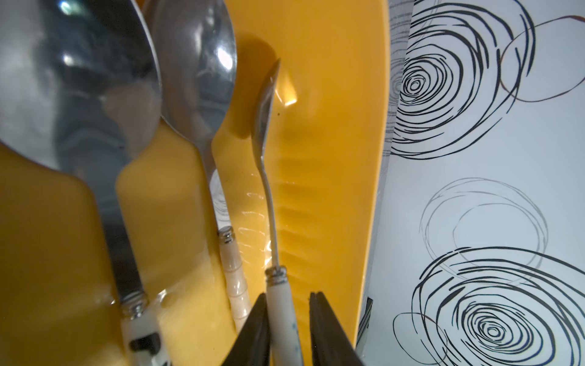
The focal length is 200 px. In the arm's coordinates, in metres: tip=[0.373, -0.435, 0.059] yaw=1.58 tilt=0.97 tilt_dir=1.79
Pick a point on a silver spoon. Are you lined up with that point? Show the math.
Silver spoon: pixel (285, 341)
Where the gripper would land if lowered vertically: (240, 271)
Offset right in the image: about -0.020 m (measured parallel to the ground, though from here the point appears right of the landing spot)
Offset up in the image: about 0.006 m (measured parallel to the ground, though from here the point appears below the landing spot)
Image right, in the arm's axes = (cos(yaw), sin(yaw)) = (cos(1.58), sin(1.58)) = (-0.009, 1.000)
Image up, in the arm's axes = (-sin(yaw), cos(yaw)) = (-1.000, -0.009)
Move = offset right * image right + offset up * image up = -0.020 * (-0.009, 1.000) + 0.006 * (-1.000, -0.009) = (-0.006, -0.020) m
New position = tip + move = (0.373, -0.435) + (-0.006, -0.020) = (0.367, -0.455) m
Distance to move = sqrt((-0.006)^2 + (-0.020)^2) = 0.021 m
Lined up (within 0.02 m)? 0.021 >= 0.02, so no
